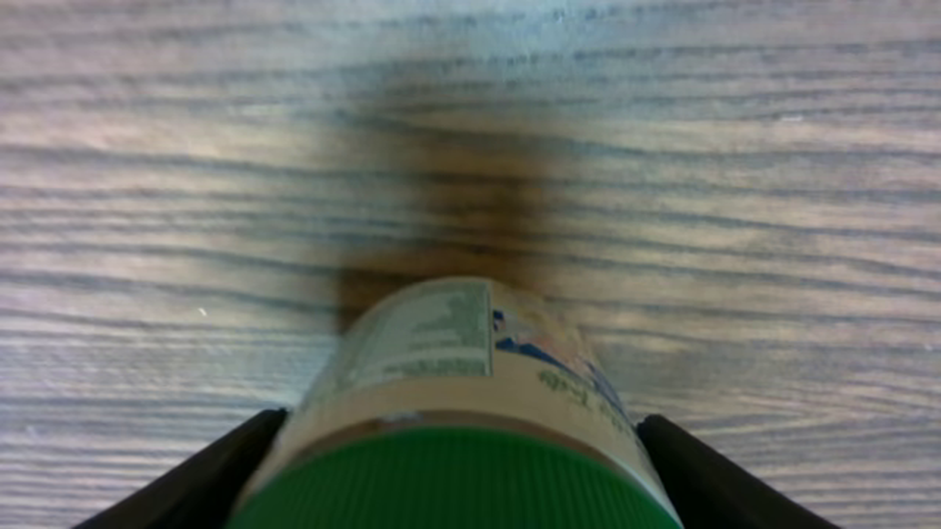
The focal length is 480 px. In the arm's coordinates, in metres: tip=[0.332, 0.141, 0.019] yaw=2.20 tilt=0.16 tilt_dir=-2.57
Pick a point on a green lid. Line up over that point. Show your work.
Green lid: pixel (462, 478)
Spot straight below the gripper: (465, 372)
Error right in the picture ≈ 0.000 m
Error up in the picture ≈ 0.016 m, ignoring height (the point only appears below the landing spot because of the viewpoint)
Picture right, in the arm's axes = (cos(yaw), sin(yaw)) = (cos(2.20), sin(2.20)) = (-0.589, 0.808)
Picture up, in the arm's axes = (-sin(yaw), cos(yaw)) = (-0.808, -0.589)
Move = error right × picture right + error up × picture up = 0.000 × (-0.589, 0.808) + 0.016 × (-0.808, -0.589) = (-0.013, -0.009) m
Goal = tip + move = (0.332, 0.141) + (-0.013, -0.009) = (0.319, 0.132) m
Distance to move = √((-0.013)² + (-0.009)²) = 0.016 m
Lined up already (within 0.02 m)? 0.016 < 0.02, so yes
